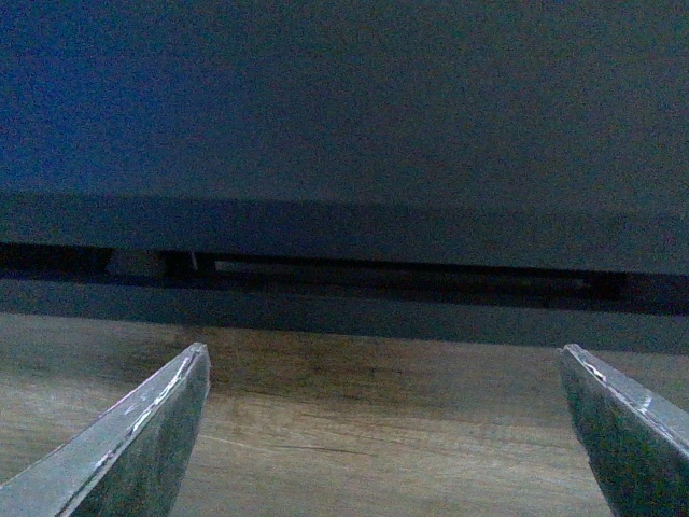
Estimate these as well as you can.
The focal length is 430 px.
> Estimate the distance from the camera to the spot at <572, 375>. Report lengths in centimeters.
From the look of it, the spot at <572, 375> is 9.6 cm from the camera.
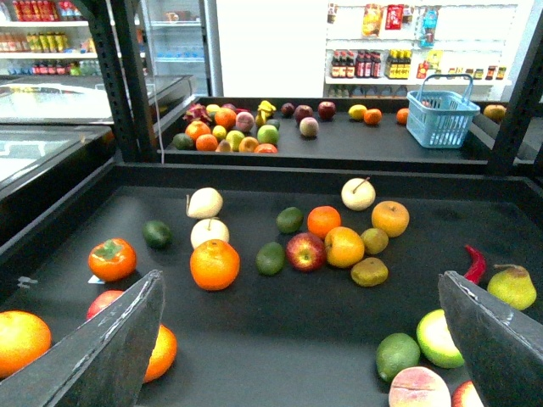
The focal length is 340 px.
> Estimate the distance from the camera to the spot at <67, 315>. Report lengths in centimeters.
From the look of it, the spot at <67, 315> is 61.5 cm from the camera.
